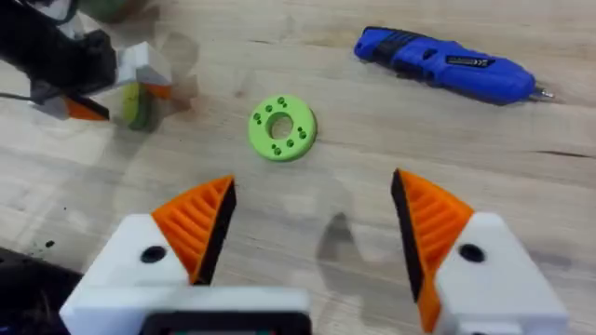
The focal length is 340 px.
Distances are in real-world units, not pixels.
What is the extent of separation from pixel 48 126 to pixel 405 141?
0.560 m

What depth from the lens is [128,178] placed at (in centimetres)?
50.1

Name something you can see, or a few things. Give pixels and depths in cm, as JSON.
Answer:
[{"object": "green disc", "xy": [282, 129], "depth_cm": 45.8}]

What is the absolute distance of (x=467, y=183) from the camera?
1.289ft

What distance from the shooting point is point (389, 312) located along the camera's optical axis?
0.383m

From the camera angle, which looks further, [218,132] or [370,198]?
[218,132]

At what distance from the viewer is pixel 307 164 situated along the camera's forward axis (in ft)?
1.450

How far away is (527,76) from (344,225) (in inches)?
10.27

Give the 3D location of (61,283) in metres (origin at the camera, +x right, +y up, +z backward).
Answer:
(-0.337, -0.170, -0.477)

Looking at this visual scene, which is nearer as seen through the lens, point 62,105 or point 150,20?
point 62,105

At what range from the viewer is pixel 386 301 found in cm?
38.7

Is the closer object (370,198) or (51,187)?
(370,198)

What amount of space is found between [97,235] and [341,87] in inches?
16.05

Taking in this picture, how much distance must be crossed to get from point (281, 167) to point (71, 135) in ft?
1.173

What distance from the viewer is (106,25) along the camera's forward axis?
57.5 centimetres

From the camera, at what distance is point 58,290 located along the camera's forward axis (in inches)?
18.72

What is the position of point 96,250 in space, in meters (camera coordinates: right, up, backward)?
(-0.296, -0.127, -0.489)

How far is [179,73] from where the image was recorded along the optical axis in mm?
520
